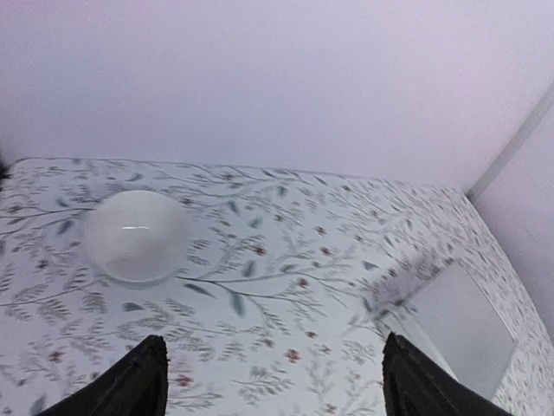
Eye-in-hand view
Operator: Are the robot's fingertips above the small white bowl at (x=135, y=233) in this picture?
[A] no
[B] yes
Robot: [A]
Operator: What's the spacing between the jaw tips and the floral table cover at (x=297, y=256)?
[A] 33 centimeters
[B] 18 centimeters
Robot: [A]
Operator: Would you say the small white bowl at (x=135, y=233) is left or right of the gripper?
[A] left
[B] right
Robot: [A]
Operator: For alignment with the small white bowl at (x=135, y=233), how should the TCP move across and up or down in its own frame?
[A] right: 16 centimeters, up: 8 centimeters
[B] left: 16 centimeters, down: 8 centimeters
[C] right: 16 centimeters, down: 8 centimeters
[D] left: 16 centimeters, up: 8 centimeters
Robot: [B]
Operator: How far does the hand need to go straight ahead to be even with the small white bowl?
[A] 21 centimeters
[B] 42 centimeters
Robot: [A]
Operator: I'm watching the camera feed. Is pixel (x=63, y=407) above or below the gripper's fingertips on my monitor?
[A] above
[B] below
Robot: [B]
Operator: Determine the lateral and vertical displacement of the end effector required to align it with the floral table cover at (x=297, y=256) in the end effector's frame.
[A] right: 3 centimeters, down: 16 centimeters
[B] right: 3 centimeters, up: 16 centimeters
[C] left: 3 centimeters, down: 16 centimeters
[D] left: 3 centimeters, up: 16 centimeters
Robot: [A]
